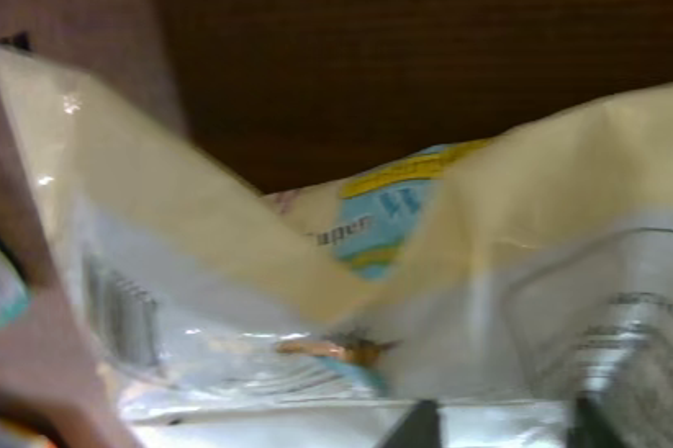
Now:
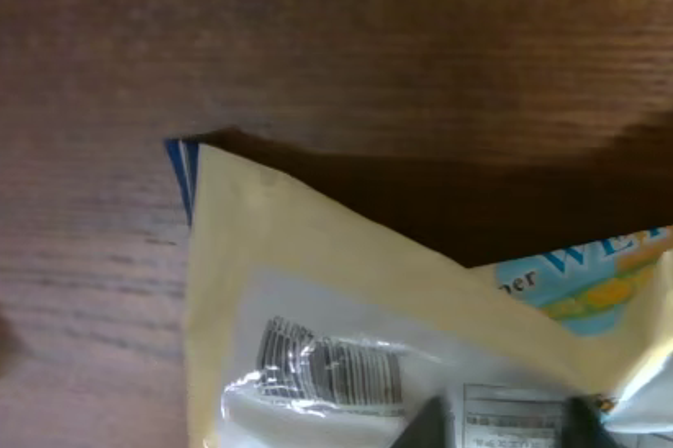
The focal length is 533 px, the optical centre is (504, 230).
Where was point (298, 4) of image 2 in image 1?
out of view
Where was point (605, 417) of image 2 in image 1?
moved
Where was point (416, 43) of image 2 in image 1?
out of view
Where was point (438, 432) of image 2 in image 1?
on the gripper
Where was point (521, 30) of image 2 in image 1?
out of view
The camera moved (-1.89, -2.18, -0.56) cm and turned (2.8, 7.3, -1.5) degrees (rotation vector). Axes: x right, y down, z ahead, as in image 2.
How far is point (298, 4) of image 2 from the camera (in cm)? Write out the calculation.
Same point in image 1: out of view, so can't triangulate
Estimated depth ~ 9.5 cm
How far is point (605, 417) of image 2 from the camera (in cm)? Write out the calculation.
Same point in image 1: it moved, so can't triangulate
Estimated depth ~ 8.1 cm
